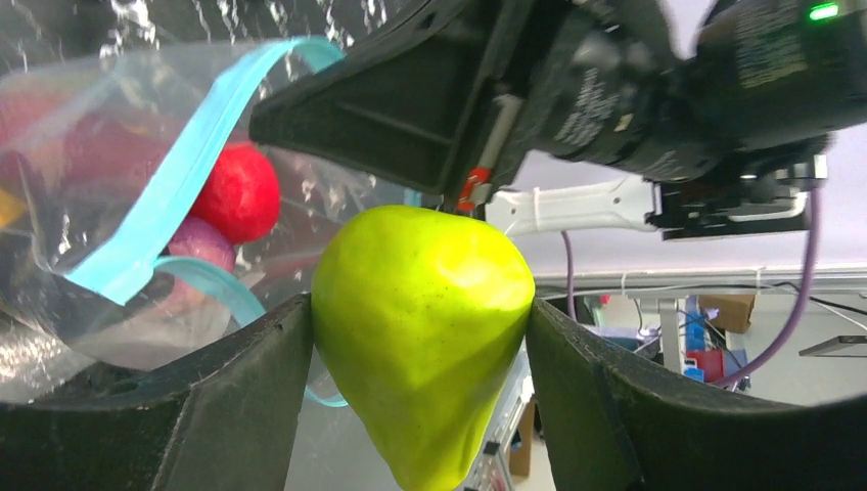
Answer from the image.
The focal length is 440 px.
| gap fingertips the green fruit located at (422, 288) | 1.4 inches |
